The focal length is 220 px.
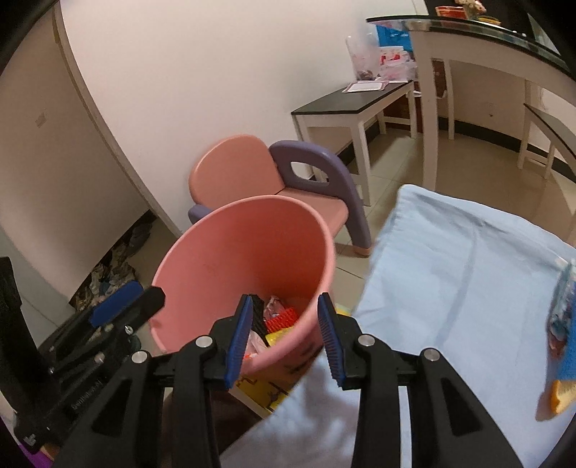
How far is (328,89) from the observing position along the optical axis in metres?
0.917

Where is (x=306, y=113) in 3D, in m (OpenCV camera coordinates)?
(0.078, -0.529, 0.777)

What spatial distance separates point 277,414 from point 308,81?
1115mm

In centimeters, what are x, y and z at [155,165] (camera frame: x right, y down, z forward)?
(-38.1, -23.0, 53.5)

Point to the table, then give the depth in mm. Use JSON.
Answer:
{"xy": [461, 259], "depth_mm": 165}

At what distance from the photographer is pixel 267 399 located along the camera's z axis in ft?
1.034

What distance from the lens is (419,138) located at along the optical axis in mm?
1211

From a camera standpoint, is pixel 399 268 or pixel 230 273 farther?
pixel 230 273

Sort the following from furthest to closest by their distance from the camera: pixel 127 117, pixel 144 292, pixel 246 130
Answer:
pixel 246 130 → pixel 127 117 → pixel 144 292

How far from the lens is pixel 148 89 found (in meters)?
0.418

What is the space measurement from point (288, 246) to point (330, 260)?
12.1cm

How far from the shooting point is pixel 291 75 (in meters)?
0.736

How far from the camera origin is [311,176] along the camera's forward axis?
3.355ft

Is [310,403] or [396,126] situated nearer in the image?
[310,403]

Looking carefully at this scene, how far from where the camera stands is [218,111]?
23.87 inches

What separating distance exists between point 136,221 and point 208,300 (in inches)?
66.12

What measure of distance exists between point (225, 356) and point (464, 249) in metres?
0.224

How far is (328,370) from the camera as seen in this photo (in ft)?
0.473
